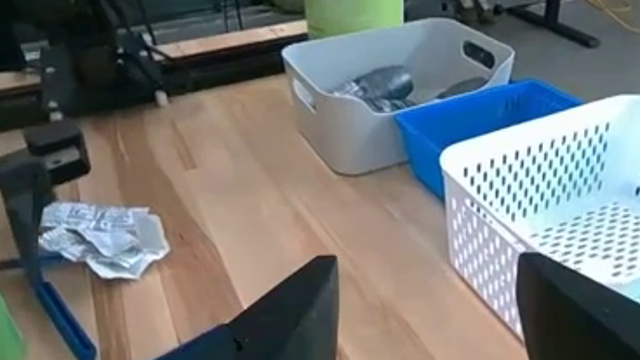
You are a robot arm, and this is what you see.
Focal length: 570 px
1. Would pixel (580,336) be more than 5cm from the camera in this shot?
Yes
